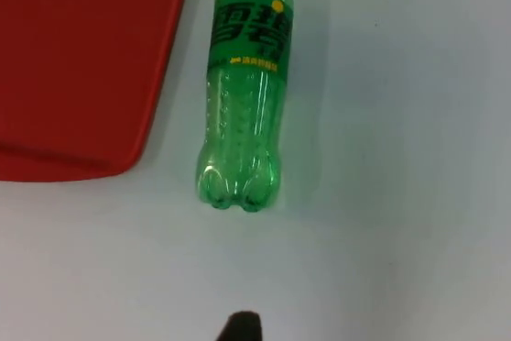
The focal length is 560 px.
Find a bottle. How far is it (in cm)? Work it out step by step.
Position in the image: (238, 166)
Edge pixels: (207, 81), (286, 87)
Size in the image = √((286 - 207)² + (87 - 81)²) = 79 px
Actual size ≈ 5.9 cm
Distance = focal length · actual size / size in the image = 560 · 5.9 / 79 = 41.8 cm
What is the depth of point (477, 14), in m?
0.469
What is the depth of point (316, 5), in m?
0.475
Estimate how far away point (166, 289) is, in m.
0.428
